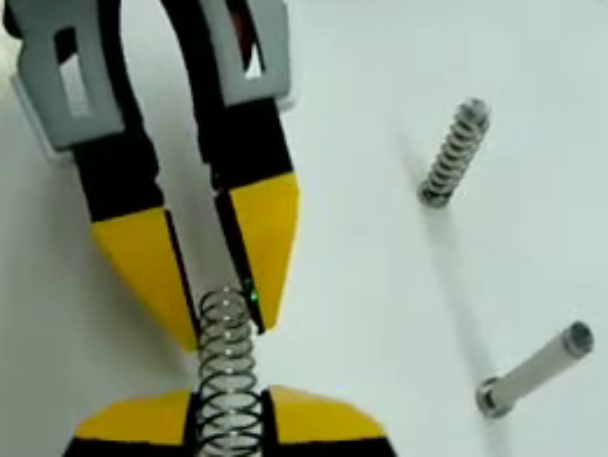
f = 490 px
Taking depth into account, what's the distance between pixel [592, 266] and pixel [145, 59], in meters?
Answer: approximately 0.277 meters
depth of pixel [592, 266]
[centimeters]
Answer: approximately 22.8 centimeters
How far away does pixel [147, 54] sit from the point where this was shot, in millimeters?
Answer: approximately 268 millimeters
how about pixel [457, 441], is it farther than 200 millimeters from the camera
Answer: no
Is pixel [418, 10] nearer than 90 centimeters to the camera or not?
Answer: yes
